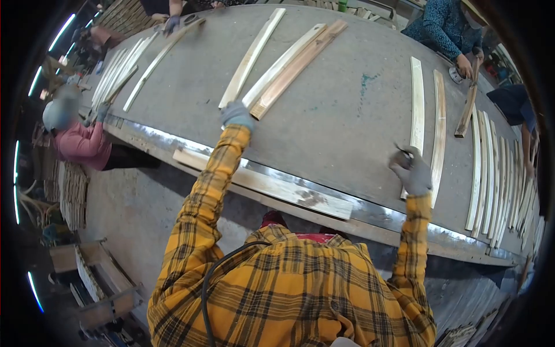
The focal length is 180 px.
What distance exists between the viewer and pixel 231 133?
1.273ft

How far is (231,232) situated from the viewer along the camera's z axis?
4.430 feet

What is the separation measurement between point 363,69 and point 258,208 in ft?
3.788

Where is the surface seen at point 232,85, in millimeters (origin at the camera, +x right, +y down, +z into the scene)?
(-166, -311, 552)

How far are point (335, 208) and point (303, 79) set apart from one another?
0.424m

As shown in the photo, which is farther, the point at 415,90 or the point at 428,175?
the point at 415,90

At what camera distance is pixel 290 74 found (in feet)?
1.729

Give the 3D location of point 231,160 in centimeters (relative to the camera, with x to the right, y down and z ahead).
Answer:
(-10.5, -3.1, 38.0)

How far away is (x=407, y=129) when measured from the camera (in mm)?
468

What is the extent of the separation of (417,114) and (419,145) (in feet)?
0.383

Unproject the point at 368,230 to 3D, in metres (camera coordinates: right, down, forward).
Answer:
(0.257, 0.163, 0.452)

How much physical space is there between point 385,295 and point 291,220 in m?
1.140

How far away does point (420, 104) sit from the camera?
0.447m

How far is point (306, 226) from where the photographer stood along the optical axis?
4.200ft

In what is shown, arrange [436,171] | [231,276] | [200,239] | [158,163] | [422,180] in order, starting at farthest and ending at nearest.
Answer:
[158,163] → [436,171] → [422,180] → [200,239] → [231,276]

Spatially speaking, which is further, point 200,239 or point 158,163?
point 158,163

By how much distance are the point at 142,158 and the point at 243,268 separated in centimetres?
193.3

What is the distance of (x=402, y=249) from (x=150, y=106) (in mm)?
1094

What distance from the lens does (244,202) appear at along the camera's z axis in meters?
1.316

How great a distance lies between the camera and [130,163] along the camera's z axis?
5.023 ft

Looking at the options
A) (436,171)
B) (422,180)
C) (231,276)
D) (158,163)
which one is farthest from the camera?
(158,163)

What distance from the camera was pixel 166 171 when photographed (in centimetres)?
145.5

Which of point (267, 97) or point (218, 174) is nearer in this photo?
point (218, 174)
